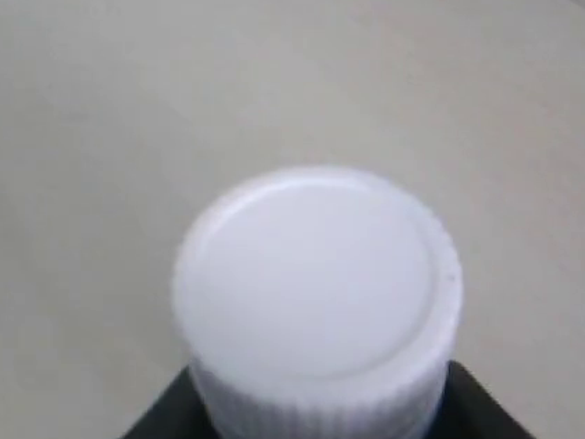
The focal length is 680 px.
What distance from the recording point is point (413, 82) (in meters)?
0.234

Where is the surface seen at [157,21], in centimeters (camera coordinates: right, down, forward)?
(-5.4, -8.0, 28.2)

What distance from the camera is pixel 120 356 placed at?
0.180 m

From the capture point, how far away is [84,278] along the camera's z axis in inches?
7.83

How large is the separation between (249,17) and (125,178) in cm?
9.2

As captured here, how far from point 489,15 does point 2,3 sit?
8.15 inches

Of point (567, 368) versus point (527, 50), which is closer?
point (567, 368)

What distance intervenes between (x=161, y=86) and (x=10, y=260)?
3.29 inches

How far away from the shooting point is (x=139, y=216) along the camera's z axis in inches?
8.33

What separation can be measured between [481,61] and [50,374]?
0.553 ft

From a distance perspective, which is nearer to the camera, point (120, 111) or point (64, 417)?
point (64, 417)

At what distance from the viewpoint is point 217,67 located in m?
0.256

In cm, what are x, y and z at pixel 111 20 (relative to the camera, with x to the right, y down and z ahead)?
(-7.4, -8.2, 28.7)

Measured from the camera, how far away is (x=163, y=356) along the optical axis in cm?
17.7

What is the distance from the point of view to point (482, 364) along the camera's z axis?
6.39 inches

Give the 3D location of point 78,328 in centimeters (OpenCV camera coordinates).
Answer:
(-5.7, 2.9, 18.7)

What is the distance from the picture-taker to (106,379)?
0.577ft

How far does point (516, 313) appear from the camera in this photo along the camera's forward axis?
0.170 metres

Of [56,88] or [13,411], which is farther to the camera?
[56,88]

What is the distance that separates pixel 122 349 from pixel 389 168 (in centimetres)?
9.3

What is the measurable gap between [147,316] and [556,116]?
138 millimetres
